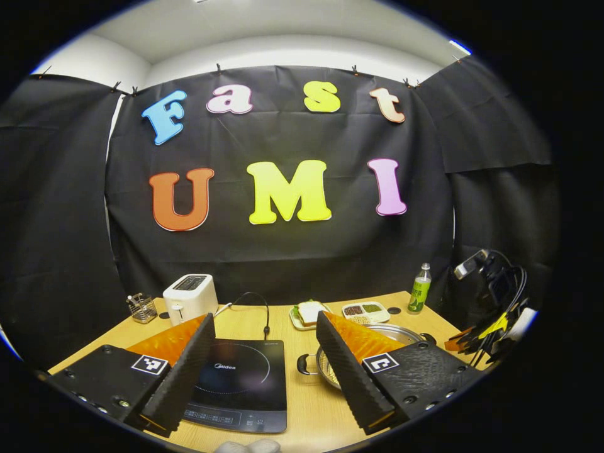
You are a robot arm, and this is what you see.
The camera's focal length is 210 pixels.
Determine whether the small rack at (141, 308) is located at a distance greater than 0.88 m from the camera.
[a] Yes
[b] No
b
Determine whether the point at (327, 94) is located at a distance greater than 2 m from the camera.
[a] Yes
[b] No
b
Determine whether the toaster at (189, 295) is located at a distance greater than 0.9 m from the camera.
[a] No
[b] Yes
a
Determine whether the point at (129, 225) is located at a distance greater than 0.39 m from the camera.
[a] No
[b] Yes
b
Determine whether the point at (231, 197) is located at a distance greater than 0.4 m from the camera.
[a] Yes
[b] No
a
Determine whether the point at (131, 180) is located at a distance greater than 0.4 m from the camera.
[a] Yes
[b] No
a
